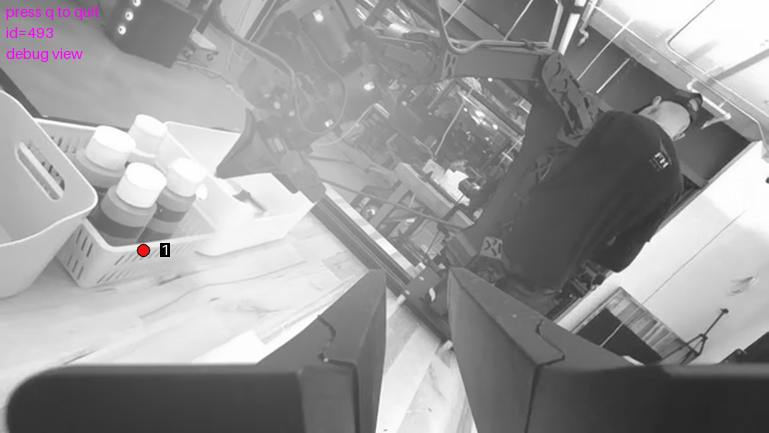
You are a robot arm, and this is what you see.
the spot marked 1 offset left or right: 0.197 m to the left
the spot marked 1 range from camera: 0.296 m
